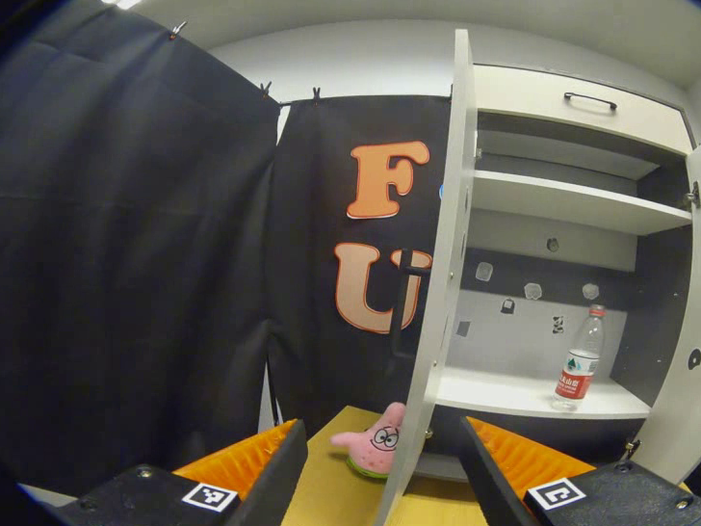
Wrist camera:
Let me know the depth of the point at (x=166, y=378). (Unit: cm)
66.8 centimeters.

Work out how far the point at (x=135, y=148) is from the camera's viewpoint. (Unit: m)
0.579 meters.

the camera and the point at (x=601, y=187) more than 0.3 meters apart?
Yes.

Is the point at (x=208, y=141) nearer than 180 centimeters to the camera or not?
Yes.

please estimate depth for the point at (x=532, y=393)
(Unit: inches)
19.6 inches.

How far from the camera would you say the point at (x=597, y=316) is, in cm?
39.9 centimeters.

